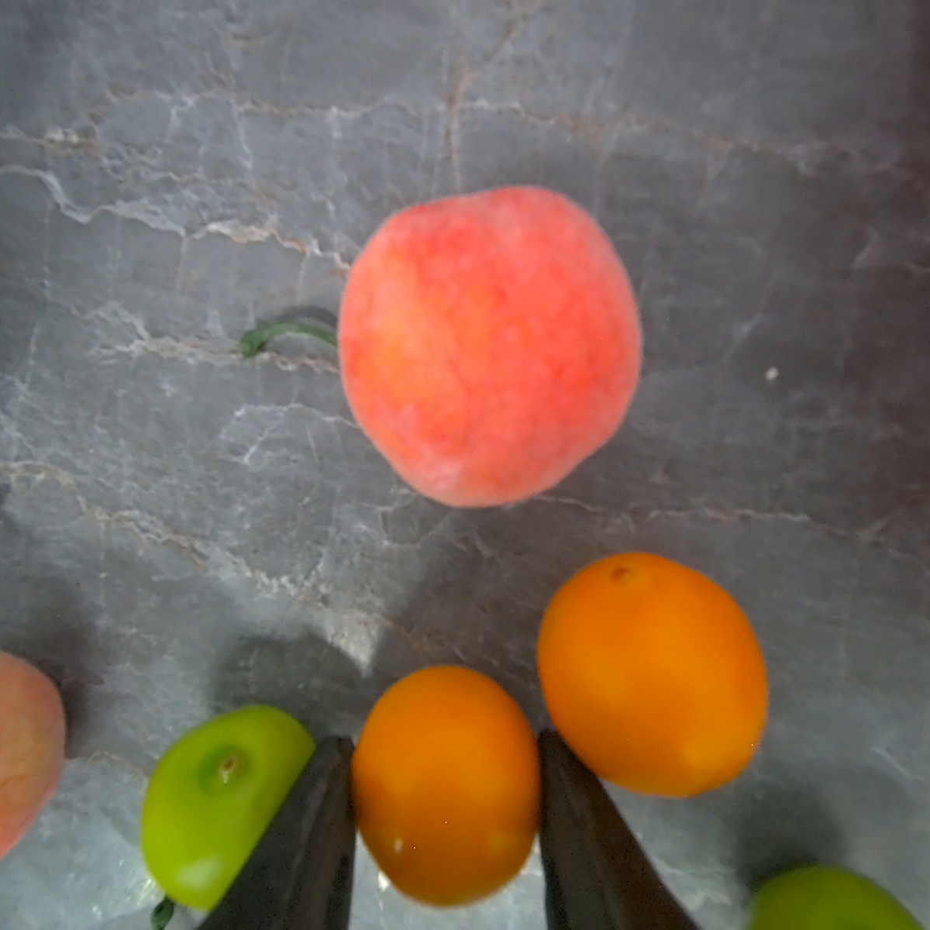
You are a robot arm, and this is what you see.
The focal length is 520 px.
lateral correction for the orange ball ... 1 mm right
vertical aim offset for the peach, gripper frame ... 72 mm up
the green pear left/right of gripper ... Left
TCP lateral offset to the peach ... 6 mm right
